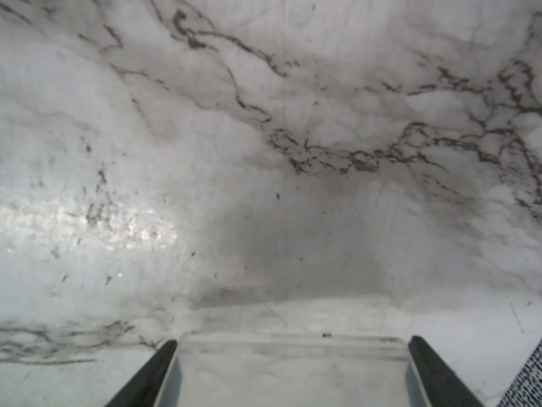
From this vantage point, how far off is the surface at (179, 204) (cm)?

8.9

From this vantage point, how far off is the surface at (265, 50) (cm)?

7.4

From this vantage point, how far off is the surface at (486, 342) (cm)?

11.7

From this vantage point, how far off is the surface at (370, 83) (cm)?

7.7

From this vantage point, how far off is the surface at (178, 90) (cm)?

7.7

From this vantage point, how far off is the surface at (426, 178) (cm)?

8.8

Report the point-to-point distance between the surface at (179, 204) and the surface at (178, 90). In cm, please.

3.2

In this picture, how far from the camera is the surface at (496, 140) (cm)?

8.4

